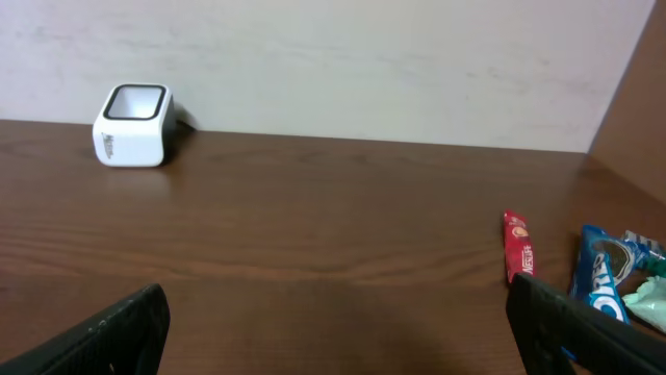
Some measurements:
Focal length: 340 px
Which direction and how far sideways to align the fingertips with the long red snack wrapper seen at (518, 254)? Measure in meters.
Right 0.198 meters.

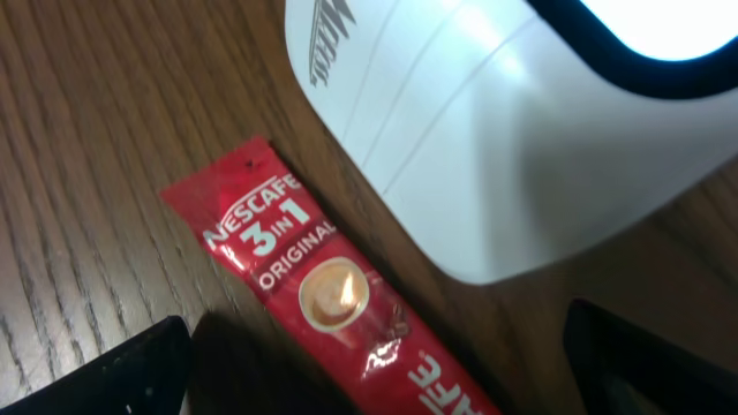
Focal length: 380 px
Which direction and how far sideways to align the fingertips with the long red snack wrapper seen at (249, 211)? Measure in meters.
Left 0.033 meters.

